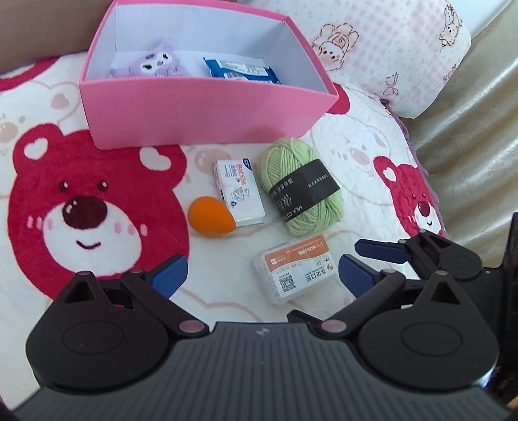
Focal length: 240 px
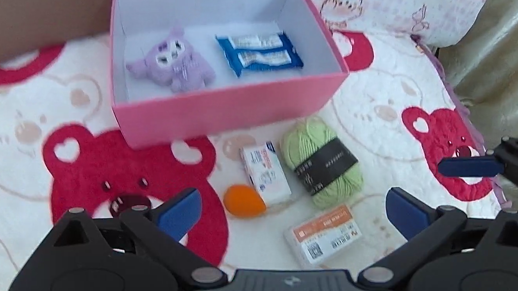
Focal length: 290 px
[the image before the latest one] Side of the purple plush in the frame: left.
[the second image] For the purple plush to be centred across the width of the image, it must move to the right.
